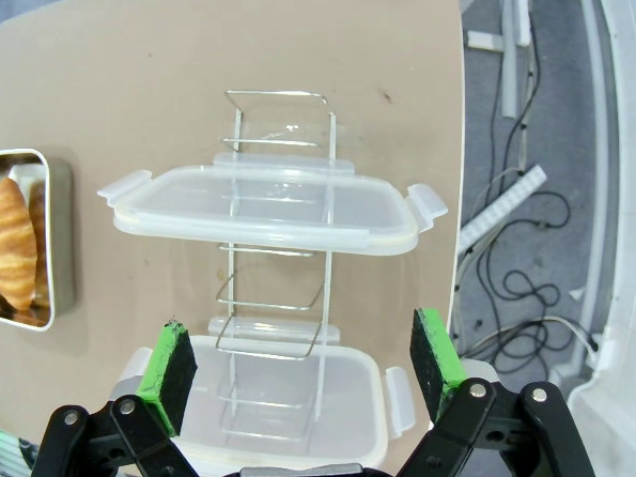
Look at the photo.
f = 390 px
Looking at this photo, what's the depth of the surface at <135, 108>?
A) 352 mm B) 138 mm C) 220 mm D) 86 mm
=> A)
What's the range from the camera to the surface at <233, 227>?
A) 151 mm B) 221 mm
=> B)
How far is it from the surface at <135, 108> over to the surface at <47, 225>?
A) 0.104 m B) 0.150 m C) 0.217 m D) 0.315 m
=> B)
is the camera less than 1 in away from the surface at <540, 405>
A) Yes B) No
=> B)
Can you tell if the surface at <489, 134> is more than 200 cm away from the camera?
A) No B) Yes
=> A)
